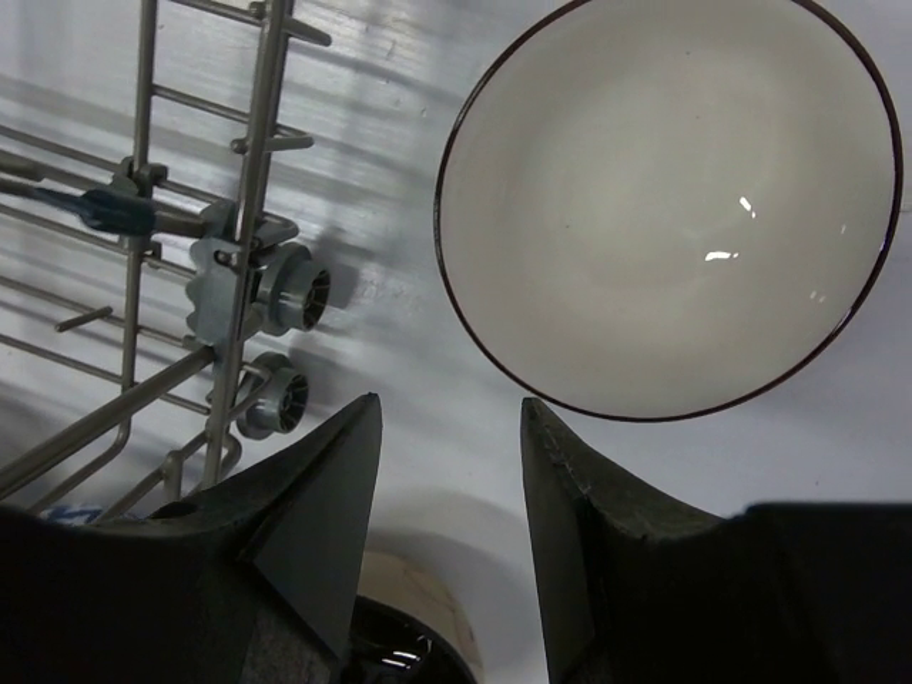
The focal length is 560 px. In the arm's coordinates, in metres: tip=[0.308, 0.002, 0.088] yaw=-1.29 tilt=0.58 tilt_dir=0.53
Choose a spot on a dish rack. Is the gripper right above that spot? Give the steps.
Dish rack: at (248, 278)
Spot straight below the gripper: (487, 324)
Offset right in the picture ~ -0.054 m
Offset up in the picture ~ 0.032 m
Picture right, in the arm's axes = (cos(yaw), sin(yaw)) = (cos(-1.29), sin(-1.29)) = (0.277, -0.961)
Picture up, in the arm's axes = (-sin(yaw), cos(yaw)) = (0.961, 0.277)
Move = offset right * picture right + offset up * picture up = -0.054 * (0.277, -0.961) + 0.032 * (0.961, 0.277) = (0.016, 0.061) m
Goal = tip + move = (0.308, 0.002) + (0.016, 0.061) = (0.324, 0.063) m
Length of the move = sqrt(0.016**2 + 0.061**2) = 0.063 m
Lined up (within 0.02 m)? 0.063 >= 0.02, so no
